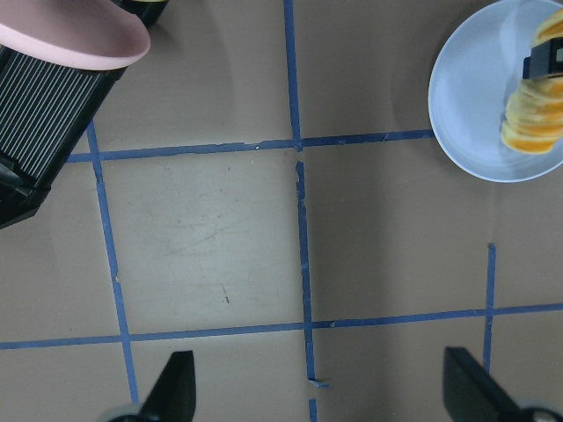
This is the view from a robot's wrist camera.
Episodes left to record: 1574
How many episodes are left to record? 1574 episodes
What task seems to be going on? Probably putting plates in a rack
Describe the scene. A pale tabletop is marked with a grid of blue lines. A pink plate sits at a black rack in the top left, and a pale plate at the top right is partly covered by a ridged yellow-orange object. Dark gripper parts show along the bottom edge.
The gripper must shift which way to line up with the pink plate at 79,40, left or right? Left.
the black rack at 44,105 less than 20 cm from the end effector fingertips No.
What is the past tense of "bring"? Brought
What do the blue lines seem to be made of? They seem to be made of strips of tape.
